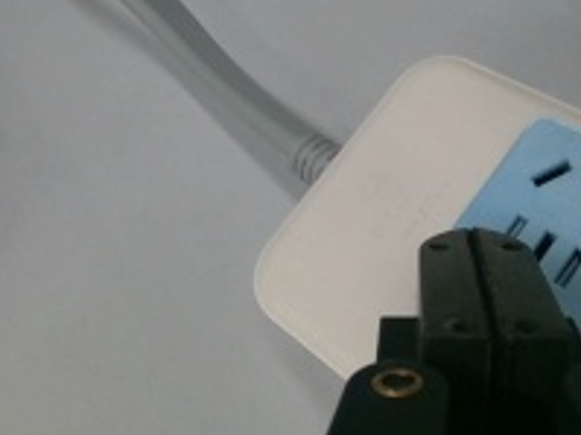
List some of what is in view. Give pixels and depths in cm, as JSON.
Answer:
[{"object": "white power strip", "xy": [401, 197], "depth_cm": 12.9}]

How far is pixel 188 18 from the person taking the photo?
22.5 cm

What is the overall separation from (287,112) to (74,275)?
0.079 metres

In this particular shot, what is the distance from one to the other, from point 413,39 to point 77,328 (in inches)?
4.94

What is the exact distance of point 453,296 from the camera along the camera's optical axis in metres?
0.080

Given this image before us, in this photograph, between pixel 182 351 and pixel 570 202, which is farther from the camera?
pixel 182 351

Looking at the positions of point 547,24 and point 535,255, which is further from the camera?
point 547,24

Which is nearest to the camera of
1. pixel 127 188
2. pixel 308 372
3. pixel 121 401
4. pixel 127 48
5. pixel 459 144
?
pixel 459 144

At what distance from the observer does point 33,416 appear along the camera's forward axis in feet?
0.606

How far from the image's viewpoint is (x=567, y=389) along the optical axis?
64 millimetres

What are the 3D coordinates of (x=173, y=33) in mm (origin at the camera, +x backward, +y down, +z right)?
(-225, -62, -38)

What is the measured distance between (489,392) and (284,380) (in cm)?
8.8

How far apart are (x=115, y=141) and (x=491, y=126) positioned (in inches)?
5.16

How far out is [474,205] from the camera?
0.395 ft

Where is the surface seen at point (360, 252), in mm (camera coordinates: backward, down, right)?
(-128, 7, 14)

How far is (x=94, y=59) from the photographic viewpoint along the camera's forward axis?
9.34 inches

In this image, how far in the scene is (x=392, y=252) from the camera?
0.124 m

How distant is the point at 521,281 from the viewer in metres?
0.081
